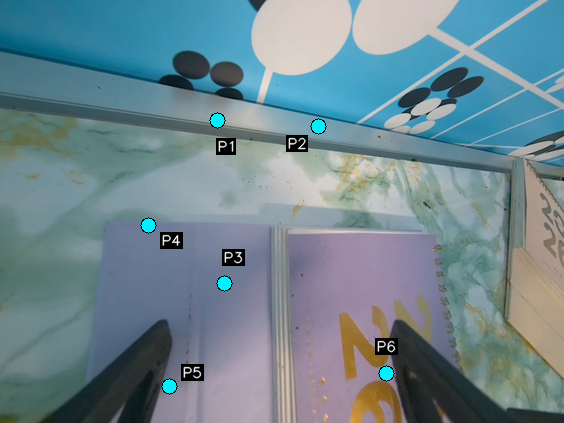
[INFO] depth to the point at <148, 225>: 11.0 cm.
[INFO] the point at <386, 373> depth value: 14.9 cm.
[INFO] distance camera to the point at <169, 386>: 10.2 cm.
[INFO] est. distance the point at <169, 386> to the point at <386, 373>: 12.1 cm.
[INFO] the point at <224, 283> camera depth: 12.0 cm.
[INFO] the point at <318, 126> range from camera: 19.9 cm.
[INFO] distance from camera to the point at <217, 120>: 15.3 cm.
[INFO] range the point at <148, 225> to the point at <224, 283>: 4.5 cm.
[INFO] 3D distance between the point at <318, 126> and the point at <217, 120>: 8.7 cm.
